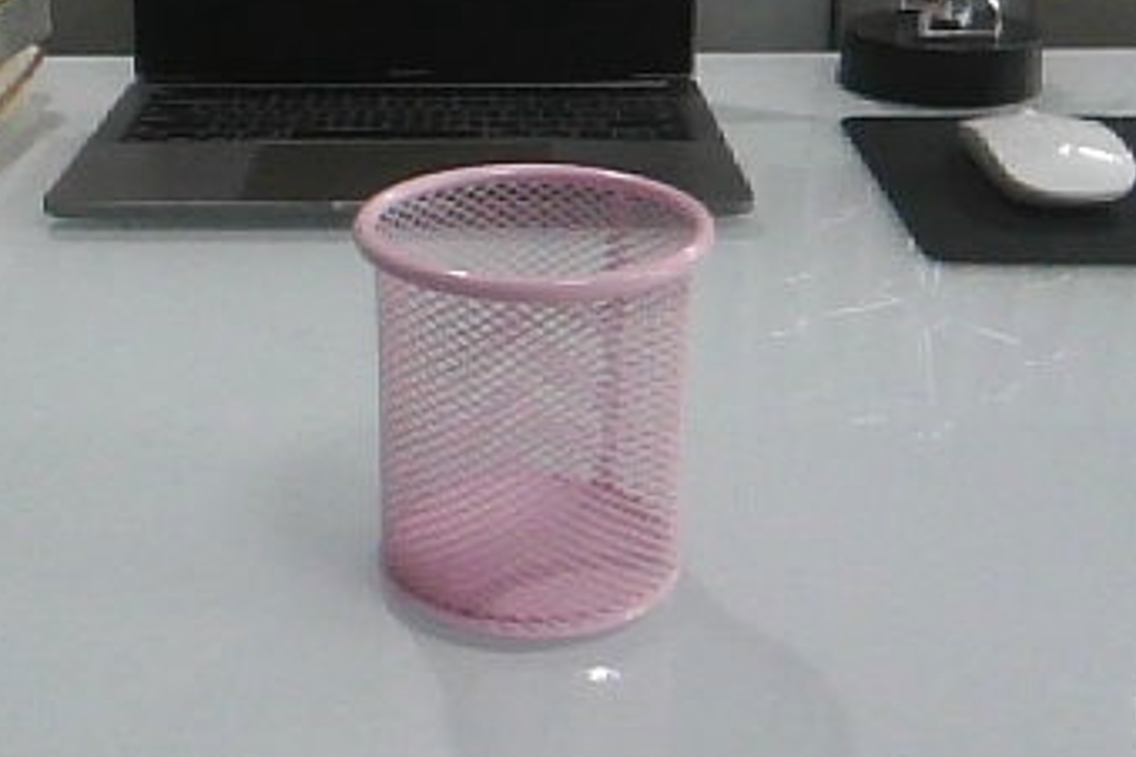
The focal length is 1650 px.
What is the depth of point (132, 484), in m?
0.491
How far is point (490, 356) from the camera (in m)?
0.385
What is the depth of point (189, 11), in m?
0.880
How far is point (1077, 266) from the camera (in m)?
0.642
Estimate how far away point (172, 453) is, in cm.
51.0
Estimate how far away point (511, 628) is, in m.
0.411
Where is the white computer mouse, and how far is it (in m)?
(1053, 159), 0.694 m
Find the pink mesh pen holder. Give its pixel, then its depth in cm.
(534, 319), 38.0 cm
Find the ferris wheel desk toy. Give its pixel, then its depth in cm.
(950, 41), 85.7 cm
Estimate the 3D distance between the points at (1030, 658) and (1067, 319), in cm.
22.9
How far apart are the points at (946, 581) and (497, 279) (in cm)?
15.9
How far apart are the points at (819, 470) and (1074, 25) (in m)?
0.685
